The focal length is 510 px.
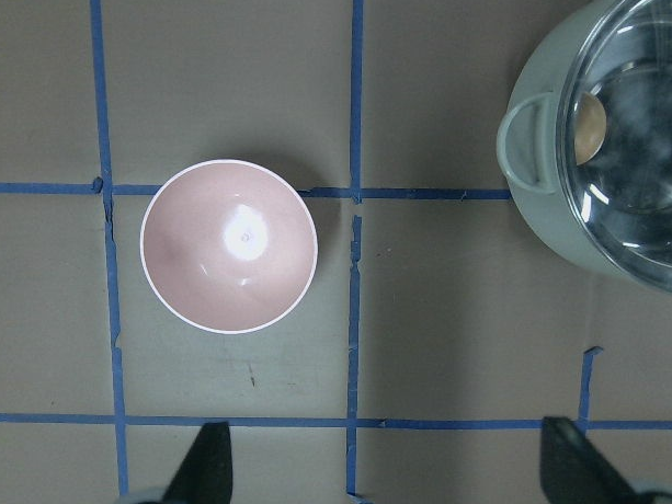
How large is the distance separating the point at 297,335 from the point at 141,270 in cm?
16.6

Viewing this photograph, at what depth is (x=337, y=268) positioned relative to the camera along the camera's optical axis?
498 mm

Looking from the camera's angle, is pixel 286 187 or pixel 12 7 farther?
pixel 12 7

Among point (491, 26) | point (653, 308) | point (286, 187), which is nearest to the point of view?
point (286, 187)

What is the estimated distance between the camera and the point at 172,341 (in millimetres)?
513

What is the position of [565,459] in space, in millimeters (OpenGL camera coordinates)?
(59, -53, -129)

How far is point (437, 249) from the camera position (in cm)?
49.4

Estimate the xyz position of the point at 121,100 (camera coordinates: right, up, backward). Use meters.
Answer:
(-0.200, 0.141, -0.474)

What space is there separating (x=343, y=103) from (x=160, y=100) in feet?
0.559

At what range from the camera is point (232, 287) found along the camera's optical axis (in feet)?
1.609

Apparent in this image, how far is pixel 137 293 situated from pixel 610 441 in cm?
50.8

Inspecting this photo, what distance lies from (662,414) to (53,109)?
2.219 ft

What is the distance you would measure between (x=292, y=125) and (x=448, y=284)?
216 mm

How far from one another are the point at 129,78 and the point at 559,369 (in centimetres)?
50.5

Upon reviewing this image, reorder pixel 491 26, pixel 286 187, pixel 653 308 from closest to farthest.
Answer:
pixel 286 187, pixel 491 26, pixel 653 308

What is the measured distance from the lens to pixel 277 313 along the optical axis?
443mm

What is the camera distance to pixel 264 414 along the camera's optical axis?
526mm

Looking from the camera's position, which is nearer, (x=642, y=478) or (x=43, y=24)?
(x=43, y=24)

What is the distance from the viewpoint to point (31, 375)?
522mm

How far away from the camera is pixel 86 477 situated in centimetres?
54.1

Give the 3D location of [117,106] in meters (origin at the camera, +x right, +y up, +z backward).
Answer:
(-0.203, 0.136, -0.475)

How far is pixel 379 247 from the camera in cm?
49.4

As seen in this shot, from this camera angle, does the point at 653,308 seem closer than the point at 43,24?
No
